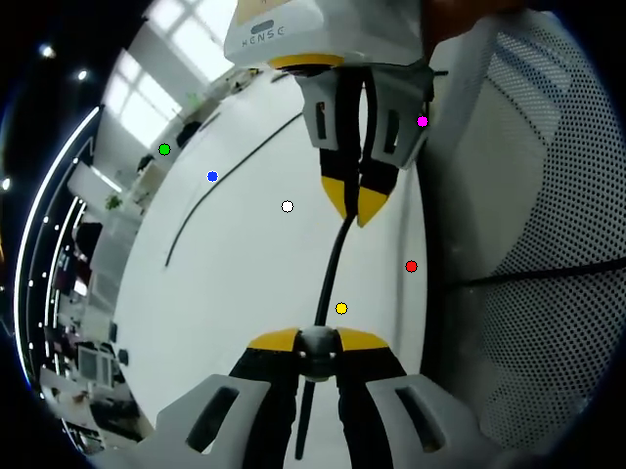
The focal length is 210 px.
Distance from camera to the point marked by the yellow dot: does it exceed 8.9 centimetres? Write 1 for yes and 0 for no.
1
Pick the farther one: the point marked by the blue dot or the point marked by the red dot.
the point marked by the blue dot
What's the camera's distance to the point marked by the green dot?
approx. 119.7 centimetres
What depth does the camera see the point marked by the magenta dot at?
approx. 8.6 centimetres
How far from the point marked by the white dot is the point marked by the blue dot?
approx. 34.4 centimetres
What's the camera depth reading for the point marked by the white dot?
approx. 31.0 centimetres
